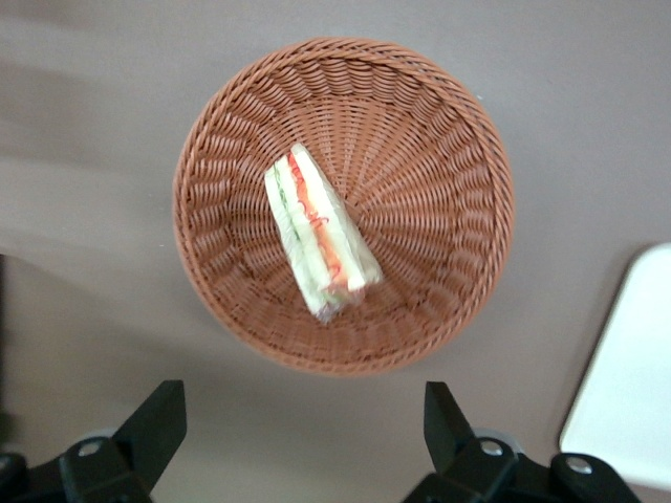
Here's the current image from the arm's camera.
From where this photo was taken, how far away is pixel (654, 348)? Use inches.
Roughly 16.5 in from the viewpoint.

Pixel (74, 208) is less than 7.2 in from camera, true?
No

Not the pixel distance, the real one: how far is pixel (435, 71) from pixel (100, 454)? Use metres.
My estimate is 0.317 m.

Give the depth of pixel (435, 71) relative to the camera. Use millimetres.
I'd say 314 mm.

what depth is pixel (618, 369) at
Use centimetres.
I'd estimate 42.8 cm.

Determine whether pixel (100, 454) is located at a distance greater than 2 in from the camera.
Yes

